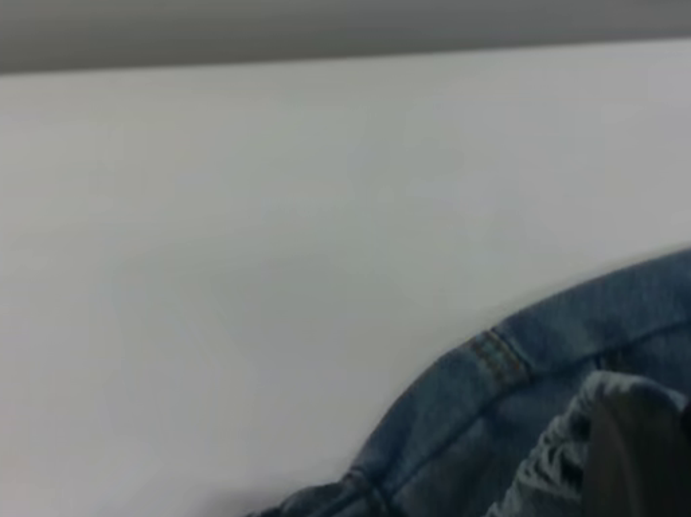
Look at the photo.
The camera sees the point at <578, 292> at a depth of 27.7 cm.
Between the point at <98, 429> and the point at <426, 75>, the nearer to the camera turns out to be the point at <98, 429>.
Between the point at <205, 293> and the point at <602, 482>, the lens is nearest to the point at <602, 482>.
The range from the camera to the point at <647, 97> is 31.0 cm.
The z-distance from the camera to the point at <561, 222> is 28.7 cm.
